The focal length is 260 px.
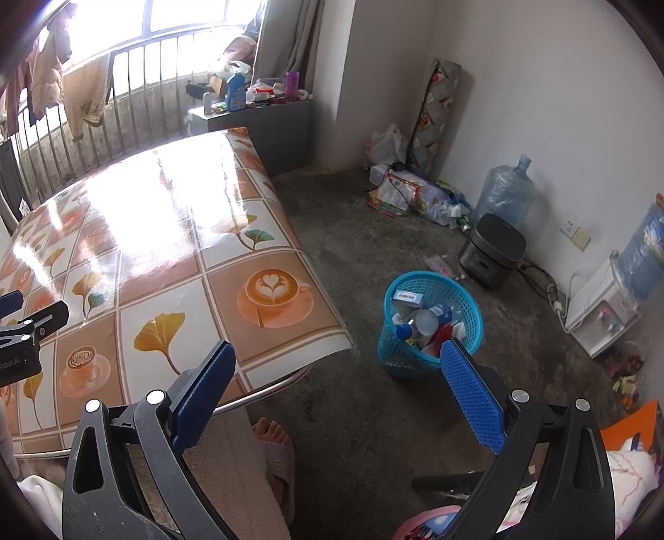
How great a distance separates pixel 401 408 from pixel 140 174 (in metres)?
0.78

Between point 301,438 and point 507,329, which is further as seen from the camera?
point 507,329

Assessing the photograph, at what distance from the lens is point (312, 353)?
17.9cm

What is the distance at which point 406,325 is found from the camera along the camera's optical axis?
47.7 cm

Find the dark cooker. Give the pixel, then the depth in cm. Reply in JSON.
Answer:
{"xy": [493, 249], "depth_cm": 77.9}

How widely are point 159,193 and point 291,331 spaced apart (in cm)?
29.6

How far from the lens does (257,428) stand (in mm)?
484

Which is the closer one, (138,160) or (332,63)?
(138,160)

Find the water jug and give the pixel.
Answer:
[504,192]

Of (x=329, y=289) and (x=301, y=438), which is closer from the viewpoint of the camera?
(x=301, y=438)

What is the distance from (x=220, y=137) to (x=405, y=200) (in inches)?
35.42

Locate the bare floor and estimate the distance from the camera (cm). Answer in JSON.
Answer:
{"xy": [373, 232], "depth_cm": 102.7}

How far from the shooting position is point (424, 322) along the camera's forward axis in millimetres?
513

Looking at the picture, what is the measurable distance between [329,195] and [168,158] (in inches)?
33.69

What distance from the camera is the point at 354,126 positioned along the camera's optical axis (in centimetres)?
121.5

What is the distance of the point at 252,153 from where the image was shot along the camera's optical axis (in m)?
0.43

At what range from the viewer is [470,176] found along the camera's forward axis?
123.9 cm

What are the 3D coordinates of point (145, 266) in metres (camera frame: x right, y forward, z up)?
(-0.197, 0.205, 0.007)

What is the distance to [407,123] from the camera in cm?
135.6

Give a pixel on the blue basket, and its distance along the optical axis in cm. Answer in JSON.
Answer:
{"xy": [398, 361], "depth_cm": 56.9}

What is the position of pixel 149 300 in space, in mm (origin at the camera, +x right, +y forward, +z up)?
(-170, 182, -24)
